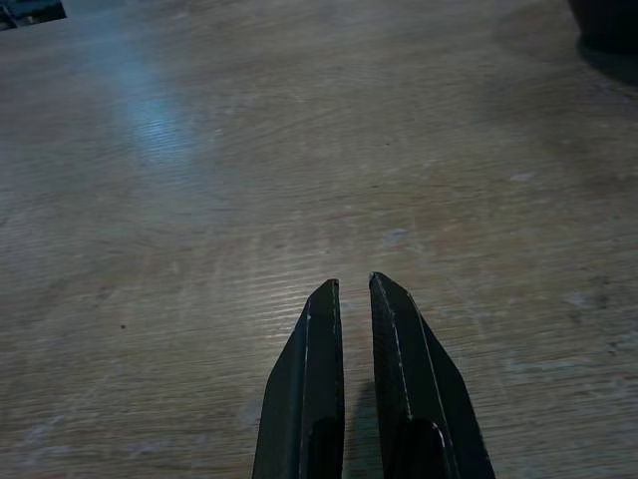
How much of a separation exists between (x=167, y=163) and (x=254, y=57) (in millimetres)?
128

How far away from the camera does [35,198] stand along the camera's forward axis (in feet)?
0.759

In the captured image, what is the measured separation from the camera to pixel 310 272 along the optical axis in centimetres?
16.1

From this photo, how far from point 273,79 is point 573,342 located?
0.773 ft

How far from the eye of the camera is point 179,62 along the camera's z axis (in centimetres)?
32.9

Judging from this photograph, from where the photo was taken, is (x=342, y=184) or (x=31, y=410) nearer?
(x=31, y=410)

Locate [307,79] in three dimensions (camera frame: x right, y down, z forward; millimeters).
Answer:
(-9, -105, 269)

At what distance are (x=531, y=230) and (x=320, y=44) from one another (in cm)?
22.2

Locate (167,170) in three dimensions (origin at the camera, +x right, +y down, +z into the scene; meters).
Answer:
(-0.085, -0.038, 0.227)

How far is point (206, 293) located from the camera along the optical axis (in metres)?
0.164

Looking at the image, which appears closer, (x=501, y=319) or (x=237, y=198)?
(x=501, y=319)

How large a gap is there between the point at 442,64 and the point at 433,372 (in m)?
0.230

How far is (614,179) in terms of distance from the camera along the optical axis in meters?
0.164

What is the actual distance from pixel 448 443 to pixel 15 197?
0.879ft

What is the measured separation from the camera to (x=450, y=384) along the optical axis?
7.1 cm

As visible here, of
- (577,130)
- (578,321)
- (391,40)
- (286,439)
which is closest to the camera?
(286,439)

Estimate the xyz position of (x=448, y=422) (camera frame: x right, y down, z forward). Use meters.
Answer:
(0.020, 0.029, 0.064)

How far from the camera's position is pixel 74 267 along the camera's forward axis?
0.187 m

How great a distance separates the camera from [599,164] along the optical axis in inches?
6.74

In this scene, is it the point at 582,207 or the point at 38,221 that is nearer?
the point at 582,207

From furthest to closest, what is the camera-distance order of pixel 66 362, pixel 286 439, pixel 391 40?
pixel 391 40 → pixel 66 362 → pixel 286 439

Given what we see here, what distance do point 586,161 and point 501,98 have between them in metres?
0.062

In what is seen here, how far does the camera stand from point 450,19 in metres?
0.294
